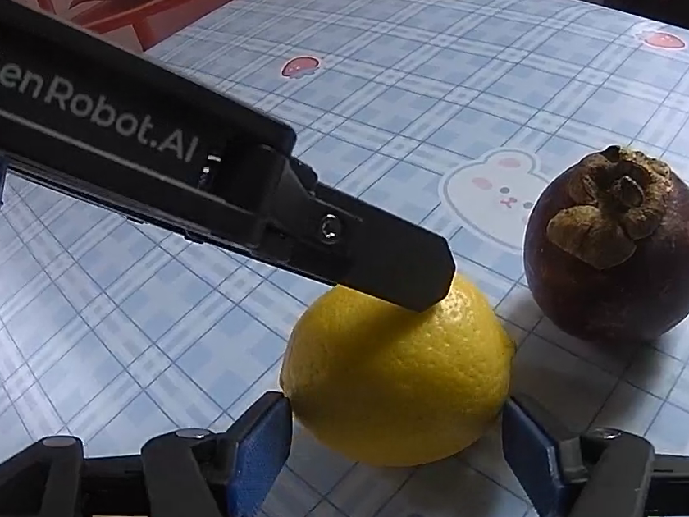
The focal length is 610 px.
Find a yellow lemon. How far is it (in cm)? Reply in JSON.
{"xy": [389, 385], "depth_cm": 12.7}
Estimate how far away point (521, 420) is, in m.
0.118
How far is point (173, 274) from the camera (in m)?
0.260
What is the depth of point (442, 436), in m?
0.131
